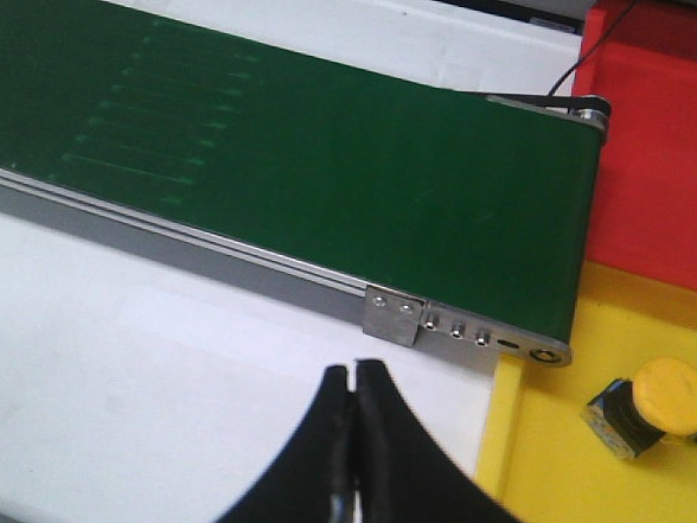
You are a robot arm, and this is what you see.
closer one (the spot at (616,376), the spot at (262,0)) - the spot at (616,376)
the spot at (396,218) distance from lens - 34.2 centimetres
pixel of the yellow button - (670,397)
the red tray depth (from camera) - 44.8 centimetres
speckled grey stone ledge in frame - 0
